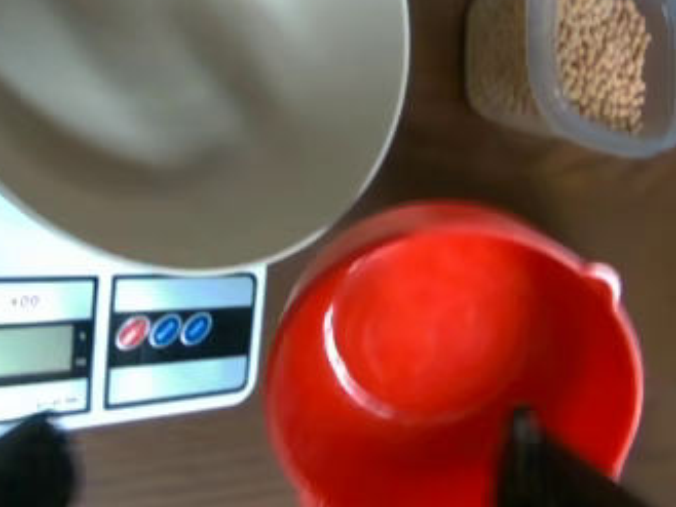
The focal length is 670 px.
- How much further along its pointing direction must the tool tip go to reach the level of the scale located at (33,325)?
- The scale located at (33,325): 13.6 cm.
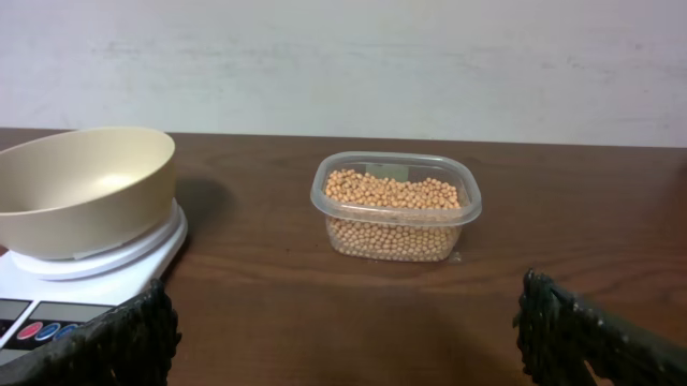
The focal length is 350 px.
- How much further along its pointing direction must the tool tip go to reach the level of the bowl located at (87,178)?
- The bowl located at (87,178): 27.2 cm.
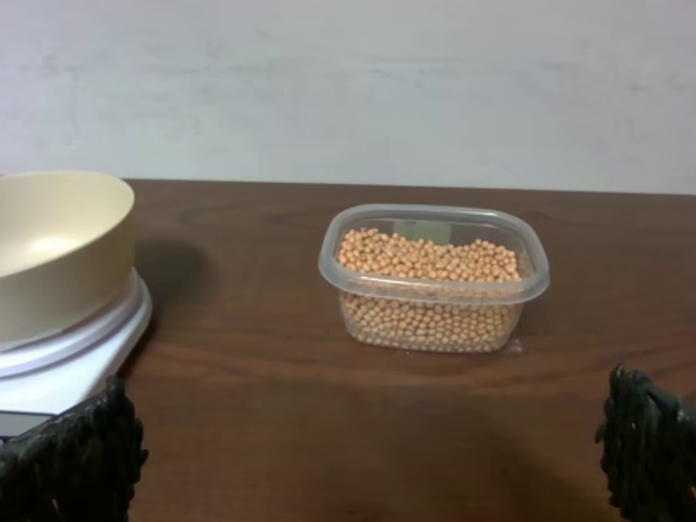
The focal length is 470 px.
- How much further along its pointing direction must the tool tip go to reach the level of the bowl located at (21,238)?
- The bowl located at (21,238): 27.2 cm.
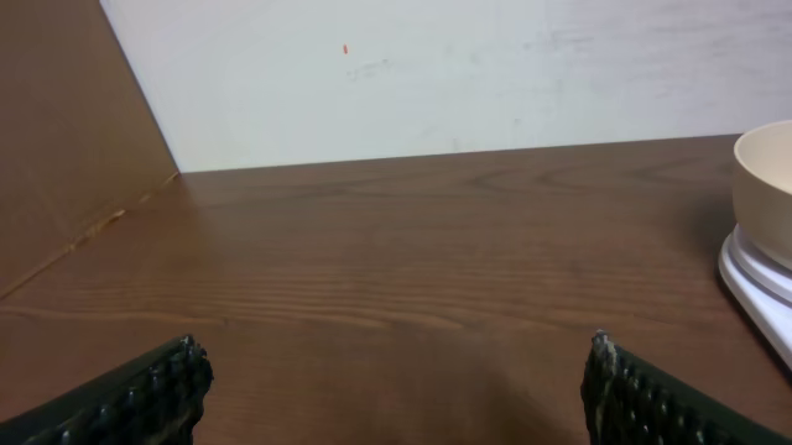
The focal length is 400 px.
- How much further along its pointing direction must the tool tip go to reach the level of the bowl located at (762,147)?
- The bowl located at (762,147): 24.0 cm.
